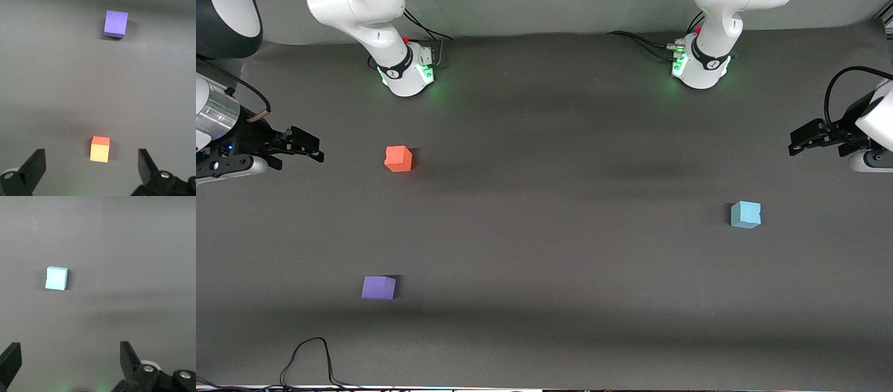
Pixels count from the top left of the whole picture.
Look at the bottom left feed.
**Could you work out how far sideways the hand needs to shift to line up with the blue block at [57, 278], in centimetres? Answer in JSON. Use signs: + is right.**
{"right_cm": -6}

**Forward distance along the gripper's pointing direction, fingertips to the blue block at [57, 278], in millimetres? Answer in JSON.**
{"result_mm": 355}

